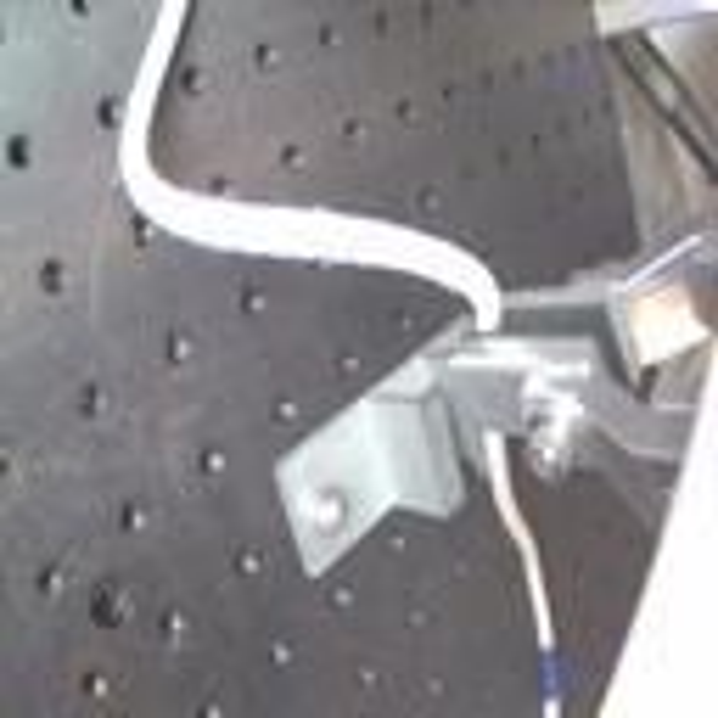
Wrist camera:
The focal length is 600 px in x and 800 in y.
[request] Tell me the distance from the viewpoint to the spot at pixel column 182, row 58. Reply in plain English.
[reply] It's roughly 15.0 centimetres from the lens.
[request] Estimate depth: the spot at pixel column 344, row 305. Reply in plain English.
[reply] Depth: 18.3 centimetres.
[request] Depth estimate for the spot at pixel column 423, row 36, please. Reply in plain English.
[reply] It's roughly 20.3 centimetres from the lens.
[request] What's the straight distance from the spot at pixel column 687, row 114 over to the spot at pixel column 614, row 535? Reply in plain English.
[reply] They're about 35.4 centimetres apart.
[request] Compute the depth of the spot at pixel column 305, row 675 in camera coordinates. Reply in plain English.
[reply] About 17.5 centimetres from the camera.
